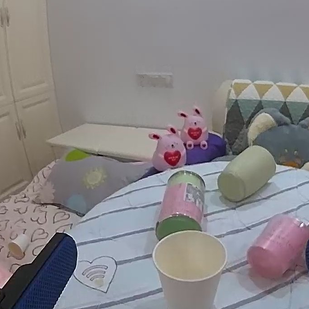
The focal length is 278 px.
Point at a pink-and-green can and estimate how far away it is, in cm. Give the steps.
Position in the image: (181, 209)
Edges: (161, 204), (204, 206)
Size in the image = √((204 − 161)² + (206 − 204)²) = 43 px
Actual size ≈ 6.3 cm
Distance from the camera = focal length × actual size ÷ size in the image = 278 × 6.3 ÷ 43 = 40.7 cm
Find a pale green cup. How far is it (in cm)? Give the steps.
Position in the image: (246, 172)
Edges: (233, 159), (258, 190)
Size in the image = √((258 − 233)² + (190 − 159)²) = 40 px
Actual size ≈ 7.4 cm
Distance from the camera = focal length × actual size ÷ size in the image = 278 × 7.4 ÷ 40 = 51.4 cm
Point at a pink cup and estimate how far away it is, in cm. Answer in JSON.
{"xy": [275, 250], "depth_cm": 30.4}
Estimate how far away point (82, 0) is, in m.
1.59
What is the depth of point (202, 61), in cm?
142.7
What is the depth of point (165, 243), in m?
0.28
